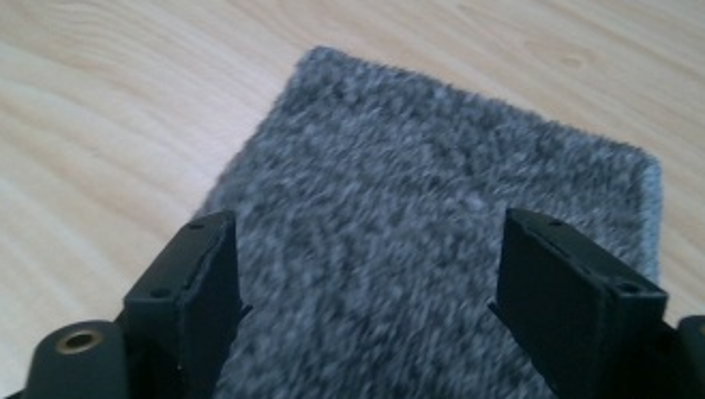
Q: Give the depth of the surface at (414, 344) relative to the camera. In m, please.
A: Approximately 0.127 meters.
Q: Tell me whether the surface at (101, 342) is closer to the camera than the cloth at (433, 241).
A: yes
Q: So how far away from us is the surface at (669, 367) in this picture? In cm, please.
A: Close to 6.5 centimeters.
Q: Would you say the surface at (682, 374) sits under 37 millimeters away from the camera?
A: no
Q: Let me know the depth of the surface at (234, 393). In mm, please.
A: 116 millimeters, roughly.
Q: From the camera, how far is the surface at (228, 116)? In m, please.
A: 0.185 meters from the camera.
